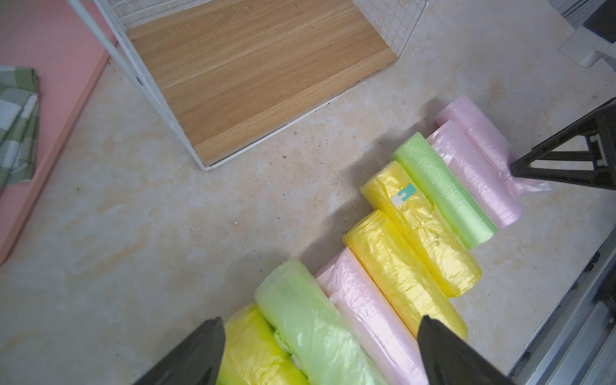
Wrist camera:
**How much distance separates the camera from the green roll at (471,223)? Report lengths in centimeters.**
22.1

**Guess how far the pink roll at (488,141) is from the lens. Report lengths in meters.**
0.263

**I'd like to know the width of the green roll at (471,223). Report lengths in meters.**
0.034

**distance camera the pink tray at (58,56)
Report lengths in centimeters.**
23.6

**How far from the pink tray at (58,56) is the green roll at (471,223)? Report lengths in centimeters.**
47.0

